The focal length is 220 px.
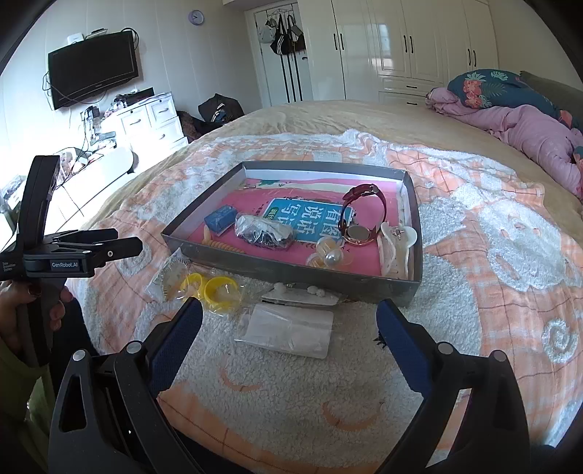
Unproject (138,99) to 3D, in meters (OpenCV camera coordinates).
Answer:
(-1.103, -1.023, 1.106)

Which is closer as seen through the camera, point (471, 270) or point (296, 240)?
point (471, 270)

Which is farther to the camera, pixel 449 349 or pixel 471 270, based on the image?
pixel 471 270

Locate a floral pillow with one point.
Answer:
(484, 87)

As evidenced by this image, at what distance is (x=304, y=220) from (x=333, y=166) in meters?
0.127

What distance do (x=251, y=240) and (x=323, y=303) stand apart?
4.90 inches

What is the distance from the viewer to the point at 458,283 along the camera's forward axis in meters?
0.177

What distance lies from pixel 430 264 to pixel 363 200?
14.8 cm

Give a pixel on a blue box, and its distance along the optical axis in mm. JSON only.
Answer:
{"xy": [220, 218], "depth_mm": 288}

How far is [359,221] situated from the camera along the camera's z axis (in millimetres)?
284

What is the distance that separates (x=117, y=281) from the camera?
25.4 cm

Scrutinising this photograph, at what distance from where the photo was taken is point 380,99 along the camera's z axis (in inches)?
81.09

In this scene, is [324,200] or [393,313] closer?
[393,313]

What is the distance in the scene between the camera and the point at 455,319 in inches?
5.96

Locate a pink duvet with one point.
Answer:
[528,131]

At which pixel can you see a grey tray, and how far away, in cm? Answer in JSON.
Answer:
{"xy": [291, 269], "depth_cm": 20.1}

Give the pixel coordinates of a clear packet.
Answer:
(291, 330)

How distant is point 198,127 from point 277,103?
6.572ft

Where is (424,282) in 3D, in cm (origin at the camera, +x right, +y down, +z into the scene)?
(13.8, 4.4, 19.7)

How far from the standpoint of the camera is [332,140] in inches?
22.41

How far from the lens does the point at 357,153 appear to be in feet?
1.554

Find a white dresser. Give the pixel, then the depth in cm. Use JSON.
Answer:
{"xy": [145, 116], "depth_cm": 115.3}

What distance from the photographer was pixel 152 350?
64 millimetres
